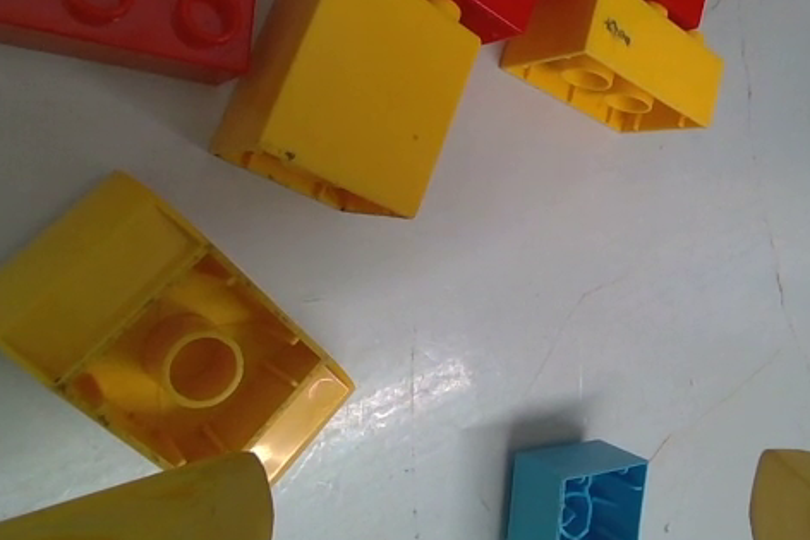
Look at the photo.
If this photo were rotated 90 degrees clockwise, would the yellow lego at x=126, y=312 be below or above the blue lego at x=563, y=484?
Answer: Above
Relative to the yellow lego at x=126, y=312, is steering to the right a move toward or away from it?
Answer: Away from
